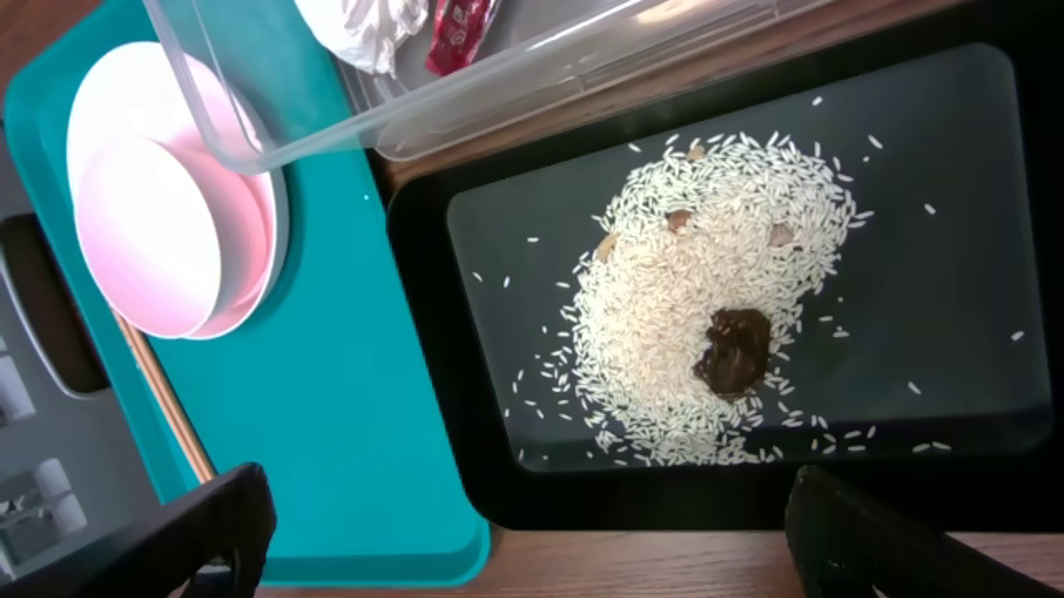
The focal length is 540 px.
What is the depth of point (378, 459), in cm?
36.1
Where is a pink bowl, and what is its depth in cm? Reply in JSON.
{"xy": [168, 216], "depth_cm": 36.0}
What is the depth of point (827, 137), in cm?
22.3
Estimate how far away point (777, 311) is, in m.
0.246
